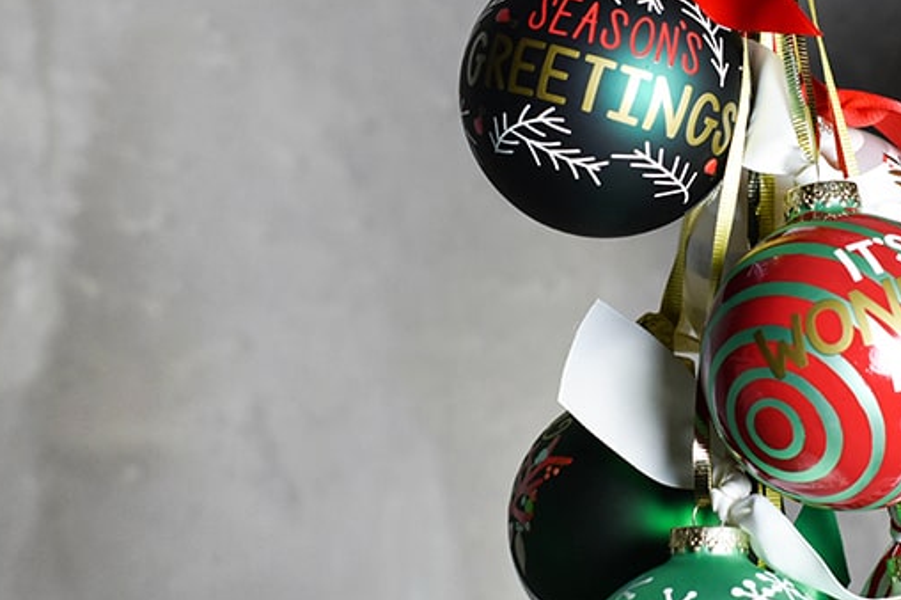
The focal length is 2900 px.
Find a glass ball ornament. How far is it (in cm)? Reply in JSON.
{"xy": [609, 524], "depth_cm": 101.7}
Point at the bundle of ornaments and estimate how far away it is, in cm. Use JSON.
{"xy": [759, 409], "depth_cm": 93.6}
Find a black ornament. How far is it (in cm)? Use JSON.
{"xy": [600, 87], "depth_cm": 97.3}
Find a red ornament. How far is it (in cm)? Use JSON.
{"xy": [848, 363], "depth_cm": 92.3}
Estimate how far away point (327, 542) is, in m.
1.35
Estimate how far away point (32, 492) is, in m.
1.33
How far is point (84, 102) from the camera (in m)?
1.34
